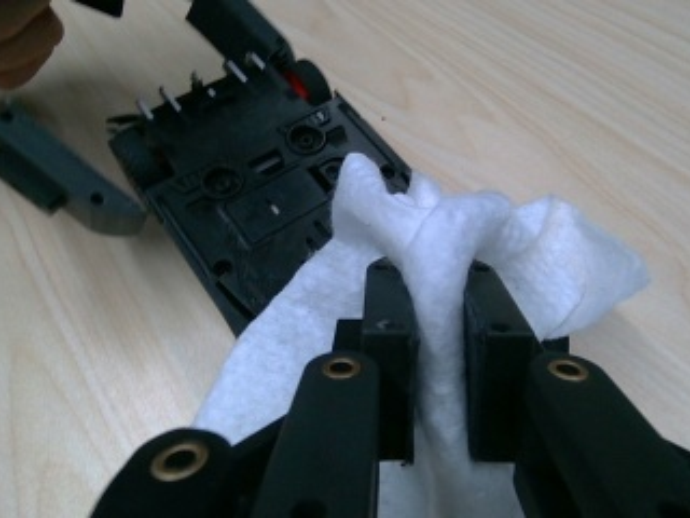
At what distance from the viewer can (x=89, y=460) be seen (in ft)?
0.42

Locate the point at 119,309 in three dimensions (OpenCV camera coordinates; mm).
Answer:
(-72, 16, 157)

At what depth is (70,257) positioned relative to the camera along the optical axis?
0.17 m

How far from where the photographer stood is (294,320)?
96mm

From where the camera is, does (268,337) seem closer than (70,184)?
Yes

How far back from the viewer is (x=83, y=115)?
0.22 metres

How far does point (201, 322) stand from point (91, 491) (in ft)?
0.17

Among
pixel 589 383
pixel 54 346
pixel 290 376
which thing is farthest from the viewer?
pixel 54 346

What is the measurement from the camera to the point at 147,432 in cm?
13.2

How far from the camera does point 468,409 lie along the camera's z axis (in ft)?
0.26

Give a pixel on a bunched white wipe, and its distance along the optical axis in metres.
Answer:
(527,260), 0.097 metres

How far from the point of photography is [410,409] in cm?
7.3

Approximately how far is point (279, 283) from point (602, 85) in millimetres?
172

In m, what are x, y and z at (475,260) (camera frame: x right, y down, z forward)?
(0.027, 0.000, 0.095)

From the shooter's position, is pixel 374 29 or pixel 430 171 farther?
pixel 374 29

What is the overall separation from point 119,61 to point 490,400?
0.25 metres

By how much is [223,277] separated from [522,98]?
0.15 meters

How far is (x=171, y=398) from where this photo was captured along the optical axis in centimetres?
13.7
